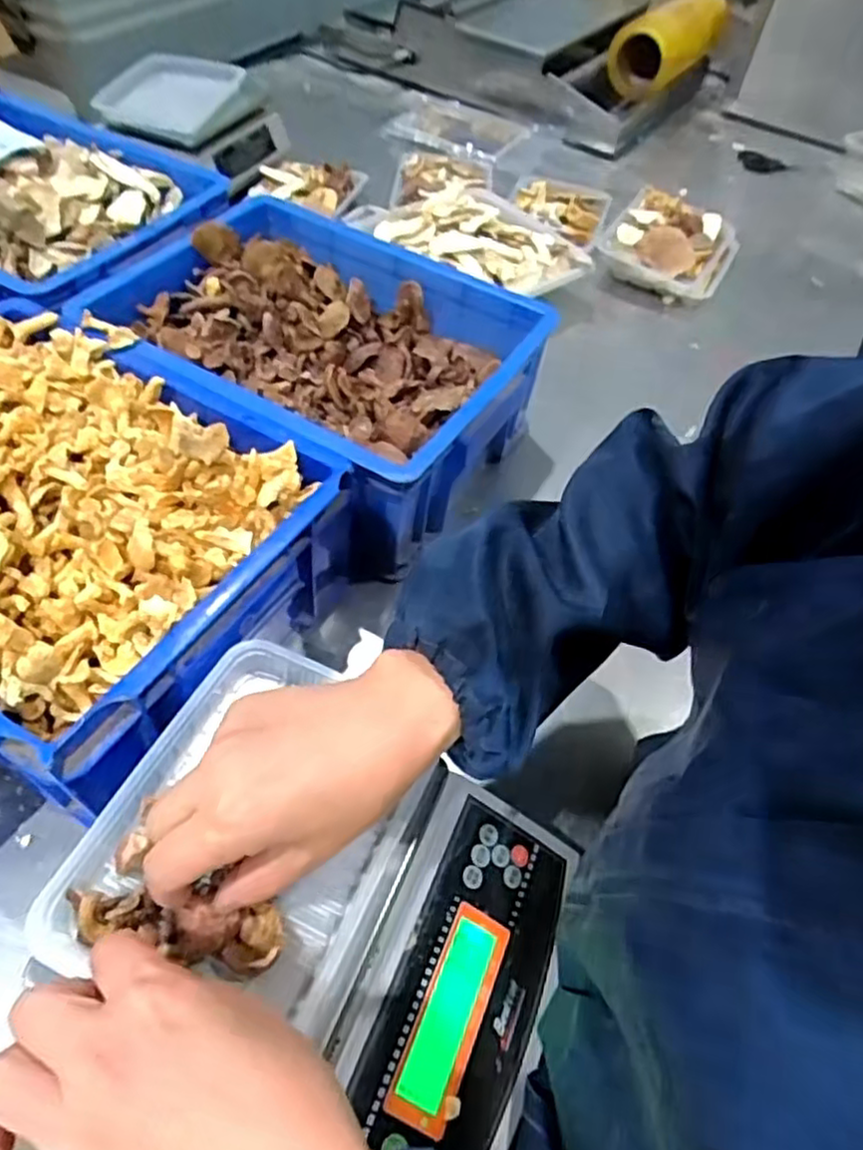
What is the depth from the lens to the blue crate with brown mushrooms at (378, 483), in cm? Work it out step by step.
Opposite edges: (79, 294), (395, 579)
True span parallel to the image plane: about 38.7 cm
Span in the image = sqrt((395 - 79)^2 + (579 - 294)^2) = 426 px
Focal length: about 700 px
Distance = focal length * true span / span in the image = 700 * 38.7 / 426 = 63.6 cm
